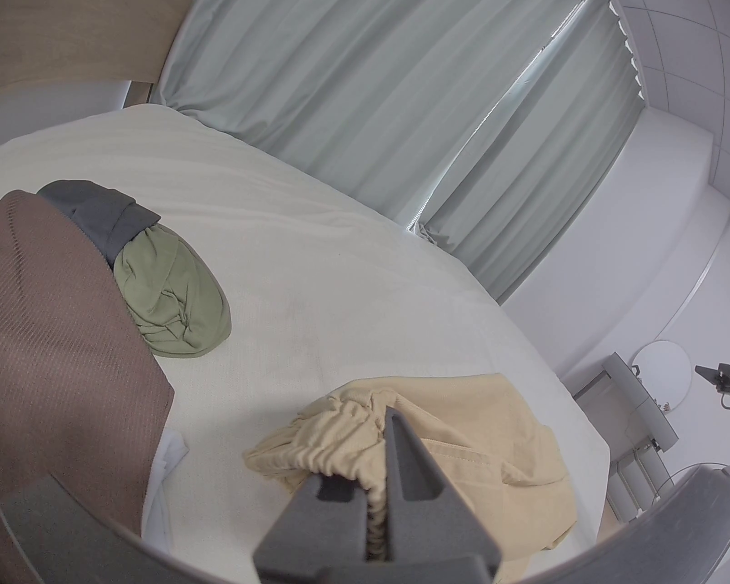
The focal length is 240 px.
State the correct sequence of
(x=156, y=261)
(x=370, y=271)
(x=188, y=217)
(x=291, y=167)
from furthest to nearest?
(x=291, y=167) > (x=370, y=271) > (x=188, y=217) > (x=156, y=261)

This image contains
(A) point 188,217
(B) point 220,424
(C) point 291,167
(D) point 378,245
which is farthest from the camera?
(C) point 291,167

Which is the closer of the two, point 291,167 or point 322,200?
point 322,200

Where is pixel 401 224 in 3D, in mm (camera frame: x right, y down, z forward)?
(209, -390, 1331)

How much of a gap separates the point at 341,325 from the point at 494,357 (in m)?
0.46

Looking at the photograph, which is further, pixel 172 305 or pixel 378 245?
pixel 378 245

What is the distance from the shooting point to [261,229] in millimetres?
388

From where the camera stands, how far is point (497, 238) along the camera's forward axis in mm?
1599

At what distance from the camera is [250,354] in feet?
0.69

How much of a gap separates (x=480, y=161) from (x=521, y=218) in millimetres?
625

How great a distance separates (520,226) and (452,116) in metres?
0.98

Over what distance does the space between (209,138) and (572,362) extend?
2808mm

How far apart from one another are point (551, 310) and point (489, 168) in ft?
4.56

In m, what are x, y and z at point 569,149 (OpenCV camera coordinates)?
(1.457, -1.013, 1.167)

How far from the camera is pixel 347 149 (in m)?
0.99

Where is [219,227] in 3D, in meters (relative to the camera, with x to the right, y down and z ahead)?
(-0.222, -0.098, 0.319)

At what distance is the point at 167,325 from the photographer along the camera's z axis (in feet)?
0.52

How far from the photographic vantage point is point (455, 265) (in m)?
1.34

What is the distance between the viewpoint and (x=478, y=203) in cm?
131.9

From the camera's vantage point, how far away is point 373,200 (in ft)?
3.94

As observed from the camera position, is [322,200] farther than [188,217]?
Yes

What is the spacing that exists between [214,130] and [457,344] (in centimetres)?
112.1

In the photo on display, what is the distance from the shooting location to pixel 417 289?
0.61 meters
